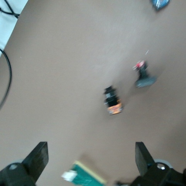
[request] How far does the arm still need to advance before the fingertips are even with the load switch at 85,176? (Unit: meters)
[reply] 0.284 meters
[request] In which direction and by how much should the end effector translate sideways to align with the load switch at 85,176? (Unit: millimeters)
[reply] Left: 31 millimeters
